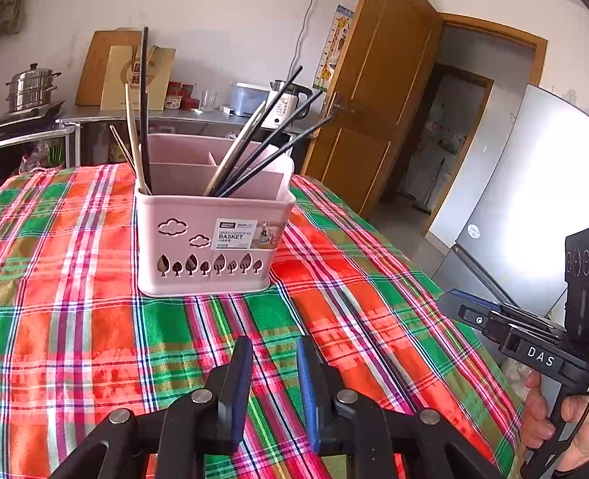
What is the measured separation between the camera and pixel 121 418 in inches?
2.18

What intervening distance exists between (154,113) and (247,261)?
1085 millimetres

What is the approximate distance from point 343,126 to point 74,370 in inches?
60.34

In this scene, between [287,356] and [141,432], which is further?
[287,356]

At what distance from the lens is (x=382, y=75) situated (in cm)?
132.6

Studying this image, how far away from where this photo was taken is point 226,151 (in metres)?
0.29

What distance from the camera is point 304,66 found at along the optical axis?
1516 millimetres

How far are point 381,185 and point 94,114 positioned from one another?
187.3cm

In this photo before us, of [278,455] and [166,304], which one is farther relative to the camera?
[166,304]

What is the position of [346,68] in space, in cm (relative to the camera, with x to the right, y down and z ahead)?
(27.4, -88.8, 118.3)

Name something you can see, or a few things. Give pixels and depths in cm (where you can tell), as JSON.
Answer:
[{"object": "dark stick", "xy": [145, 126]}, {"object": "plaid tablecloth", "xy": [58, 317], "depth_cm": 17.1}, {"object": "silver fridge", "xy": [546, 194]}, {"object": "pink utensil basket", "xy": [209, 247], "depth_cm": 24.3}, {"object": "steamer pot", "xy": [32, 87]}]

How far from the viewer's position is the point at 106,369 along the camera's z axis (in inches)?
6.26

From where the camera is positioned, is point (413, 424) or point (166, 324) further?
point (166, 324)

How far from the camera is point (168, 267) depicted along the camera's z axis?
0.24m

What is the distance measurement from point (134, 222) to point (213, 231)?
17.2 centimetres

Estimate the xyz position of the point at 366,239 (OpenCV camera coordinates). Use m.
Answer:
(0.132, -0.003, 0.494)

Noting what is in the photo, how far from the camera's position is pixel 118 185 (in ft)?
1.32

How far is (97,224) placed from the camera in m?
0.30
